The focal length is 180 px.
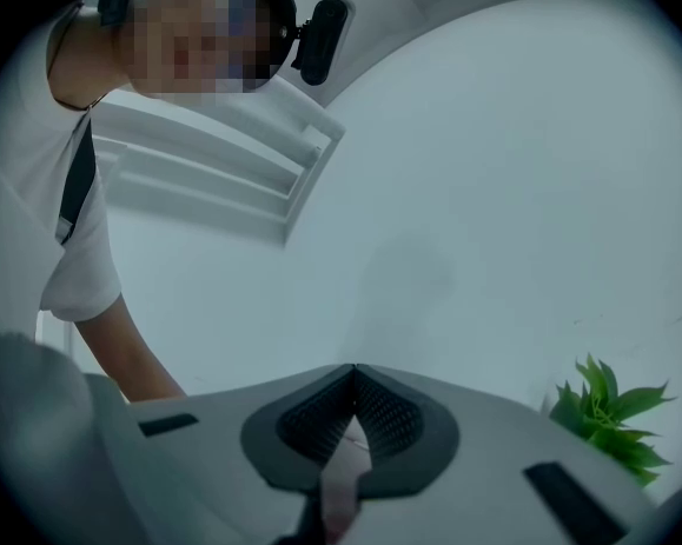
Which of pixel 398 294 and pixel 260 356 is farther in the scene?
pixel 260 356

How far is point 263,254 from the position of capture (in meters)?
0.695

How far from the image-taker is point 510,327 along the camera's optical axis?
0.669 ft

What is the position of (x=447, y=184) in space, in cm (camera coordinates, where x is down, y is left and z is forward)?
(-18.6, -21.6, 31.3)

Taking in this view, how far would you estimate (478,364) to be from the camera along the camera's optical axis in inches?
8.94

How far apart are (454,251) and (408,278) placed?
0.104m

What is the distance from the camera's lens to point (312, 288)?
55.1cm

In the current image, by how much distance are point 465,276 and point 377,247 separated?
0.671 feet

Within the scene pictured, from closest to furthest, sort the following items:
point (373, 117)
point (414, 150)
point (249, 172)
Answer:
1. point (414, 150)
2. point (373, 117)
3. point (249, 172)

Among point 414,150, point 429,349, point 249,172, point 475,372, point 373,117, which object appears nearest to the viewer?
point 475,372

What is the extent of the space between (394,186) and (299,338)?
53.1cm

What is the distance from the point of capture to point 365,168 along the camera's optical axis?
48.4 centimetres

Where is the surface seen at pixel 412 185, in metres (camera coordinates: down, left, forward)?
(-0.204, -0.163, 0.371)

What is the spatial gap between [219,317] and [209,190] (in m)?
0.477

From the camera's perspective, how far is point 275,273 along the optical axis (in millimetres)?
713

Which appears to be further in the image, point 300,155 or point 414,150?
point 300,155

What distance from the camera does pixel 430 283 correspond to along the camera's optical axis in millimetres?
314

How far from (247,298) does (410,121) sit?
2.567 ft

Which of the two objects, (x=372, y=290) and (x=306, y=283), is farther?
(x=306, y=283)

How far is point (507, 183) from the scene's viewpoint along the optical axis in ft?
0.744

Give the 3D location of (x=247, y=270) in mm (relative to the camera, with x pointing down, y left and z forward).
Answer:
(-11, 355, 644)

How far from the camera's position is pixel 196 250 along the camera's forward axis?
531 millimetres
